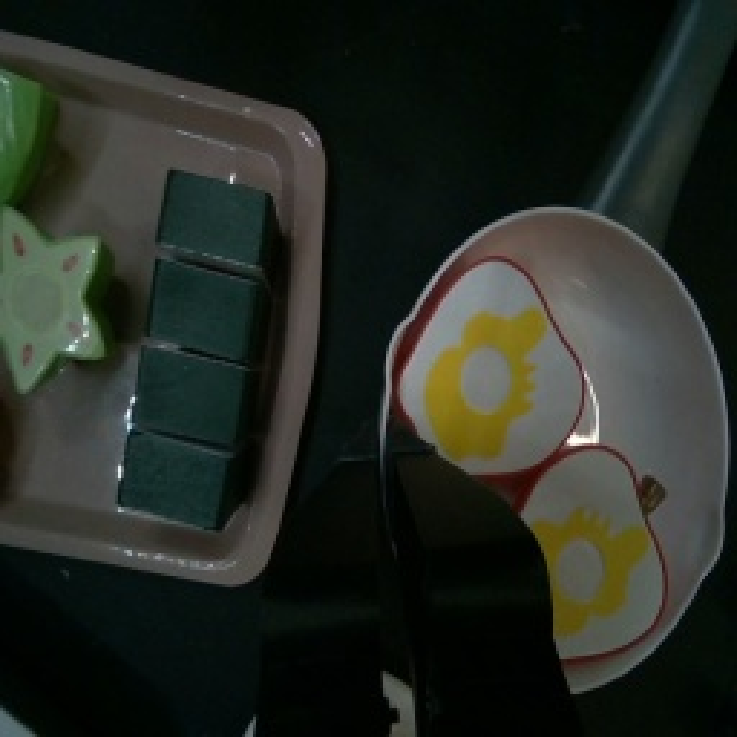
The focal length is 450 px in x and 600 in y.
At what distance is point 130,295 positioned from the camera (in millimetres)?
243

